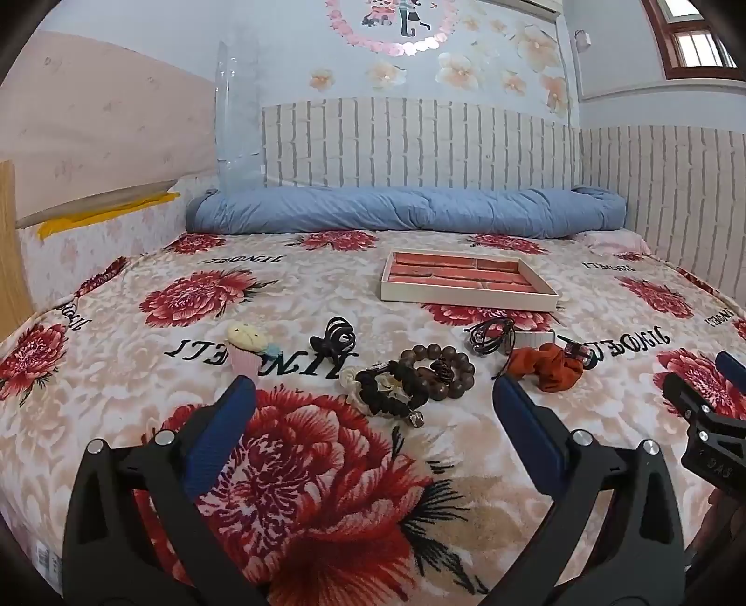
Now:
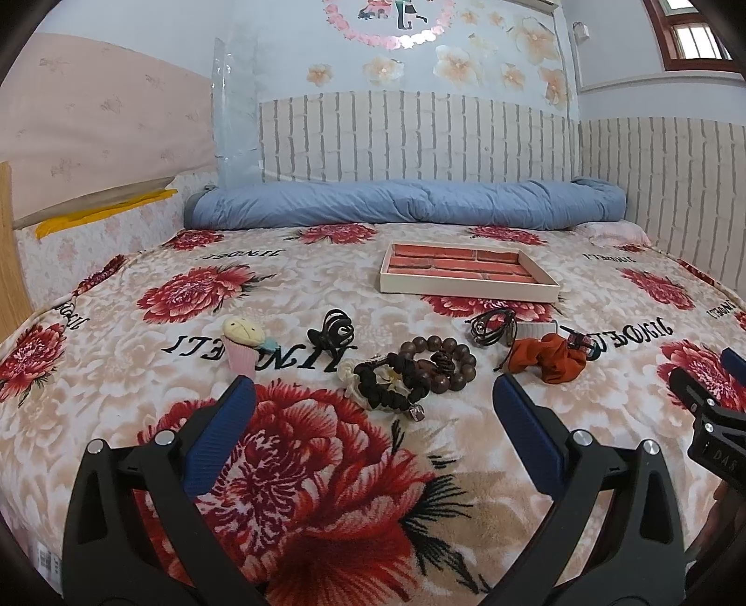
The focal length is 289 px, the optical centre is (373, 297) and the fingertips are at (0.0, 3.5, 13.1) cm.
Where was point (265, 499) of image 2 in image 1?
[269, 501]
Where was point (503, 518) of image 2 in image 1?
[499, 521]
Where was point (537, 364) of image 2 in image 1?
[534, 372]
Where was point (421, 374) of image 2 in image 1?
[421, 381]
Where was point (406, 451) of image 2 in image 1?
[406, 457]
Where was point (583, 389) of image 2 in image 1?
[579, 397]
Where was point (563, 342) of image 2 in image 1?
[560, 351]
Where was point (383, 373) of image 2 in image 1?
[384, 380]
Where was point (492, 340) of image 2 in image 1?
[491, 349]
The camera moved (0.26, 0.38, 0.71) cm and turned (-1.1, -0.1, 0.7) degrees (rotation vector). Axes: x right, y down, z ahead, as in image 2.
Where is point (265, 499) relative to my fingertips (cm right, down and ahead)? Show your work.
Same point in image 1: (269, 501)
Lens distortion: too large to triangulate
Depth by eye: about 15.7 cm
Right of the camera: about -7.6 cm
Down from the camera: about 14.3 cm
Offset = (right, down, depth) - fingertips = (-7.6, 14.3, 15.7) - (0.0, 3.5, 13.1) = (-7.6, 10.8, 2.6) cm
Would closing now pinch that exact spot? no
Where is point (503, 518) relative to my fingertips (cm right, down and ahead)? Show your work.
Same point in image 1: (499, 521)
Lens distortion: too large to triangulate
Depth by eye: about 13.9 cm
Right of the camera: about 8.9 cm
Down from the camera: about 15.2 cm
Offset = (right, down, depth) - fingertips = (8.9, 15.2, 13.9) - (0.0, 3.5, 13.1) = (8.9, 11.7, 0.8) cm
Would closing now pinch that exact spot? no
